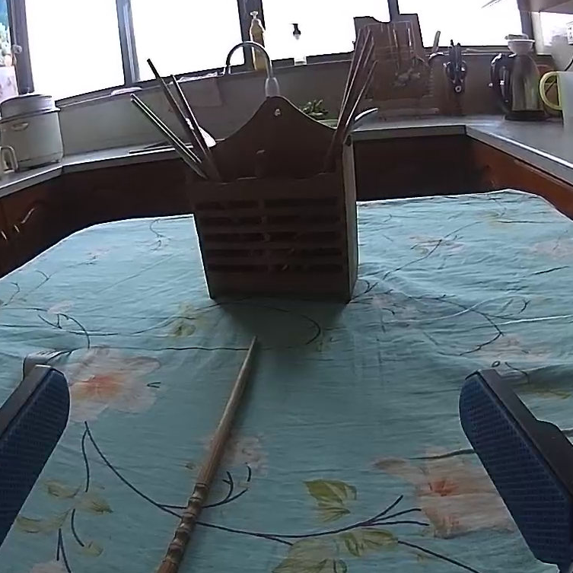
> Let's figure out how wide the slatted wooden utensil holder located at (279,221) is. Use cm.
~14.3cm
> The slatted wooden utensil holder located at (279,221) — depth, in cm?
~39.2cm
